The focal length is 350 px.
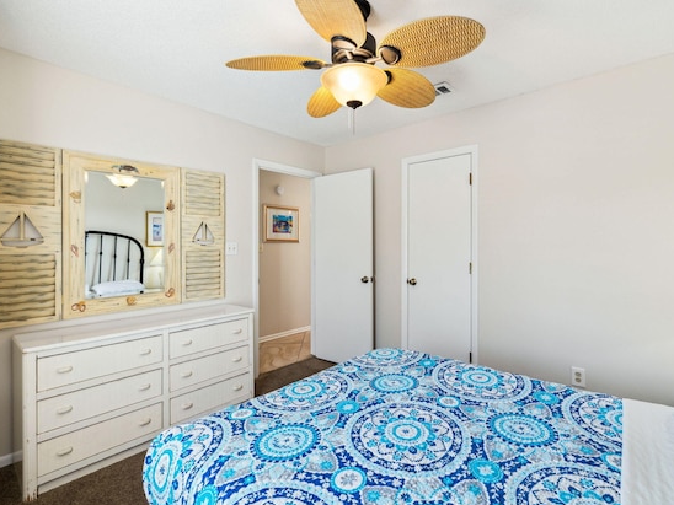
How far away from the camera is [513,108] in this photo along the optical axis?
2.56 metres

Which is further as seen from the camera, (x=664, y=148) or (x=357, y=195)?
(x=357, y=195)

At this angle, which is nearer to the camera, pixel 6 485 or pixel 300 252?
pixel 6 485

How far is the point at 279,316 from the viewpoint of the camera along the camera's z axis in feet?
15.6

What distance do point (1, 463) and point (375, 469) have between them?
93.4 inches

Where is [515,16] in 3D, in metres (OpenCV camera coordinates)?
(0.88, -1.16, 1.67)

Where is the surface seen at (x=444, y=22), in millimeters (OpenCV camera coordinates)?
(402, -854, 1275)

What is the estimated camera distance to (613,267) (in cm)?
214

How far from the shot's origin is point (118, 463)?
6.99 ft

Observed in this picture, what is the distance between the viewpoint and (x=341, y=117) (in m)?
3.07

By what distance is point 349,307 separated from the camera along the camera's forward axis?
359 centimetres

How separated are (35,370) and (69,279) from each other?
62 centimetres

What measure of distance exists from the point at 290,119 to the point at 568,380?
2968 millimetres

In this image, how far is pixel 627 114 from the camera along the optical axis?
2.09 meters

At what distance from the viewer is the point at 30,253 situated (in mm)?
2143

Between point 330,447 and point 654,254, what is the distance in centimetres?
221

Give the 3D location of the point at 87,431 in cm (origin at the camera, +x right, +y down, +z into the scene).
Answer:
(-138, 100, 203)

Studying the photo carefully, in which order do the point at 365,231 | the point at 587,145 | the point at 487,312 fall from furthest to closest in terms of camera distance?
the point at 365,231, the point at 487,312, the point at 587,145

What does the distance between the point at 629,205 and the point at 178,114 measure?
10.6 ft

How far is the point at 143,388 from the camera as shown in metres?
2.23

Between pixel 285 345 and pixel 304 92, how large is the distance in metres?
2.98

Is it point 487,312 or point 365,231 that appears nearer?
point 487,312

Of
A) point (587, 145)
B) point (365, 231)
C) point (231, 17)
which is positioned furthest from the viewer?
point (365, 231)
